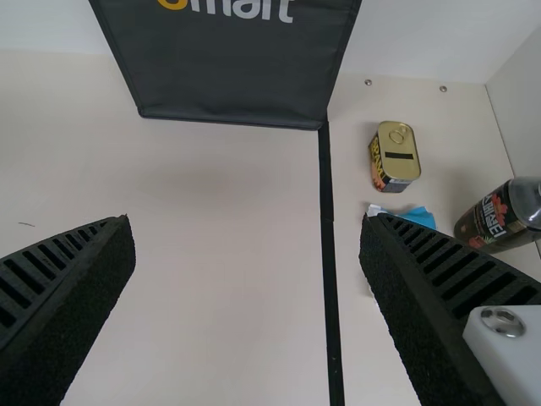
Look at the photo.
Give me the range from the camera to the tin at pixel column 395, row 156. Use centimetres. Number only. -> 47.5
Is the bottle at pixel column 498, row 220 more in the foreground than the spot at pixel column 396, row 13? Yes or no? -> yes
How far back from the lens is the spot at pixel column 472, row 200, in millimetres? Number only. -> 506
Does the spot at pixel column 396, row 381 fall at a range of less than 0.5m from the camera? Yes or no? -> yes
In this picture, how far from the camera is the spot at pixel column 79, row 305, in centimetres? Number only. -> 7.9
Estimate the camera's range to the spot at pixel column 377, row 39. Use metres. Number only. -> 0.540
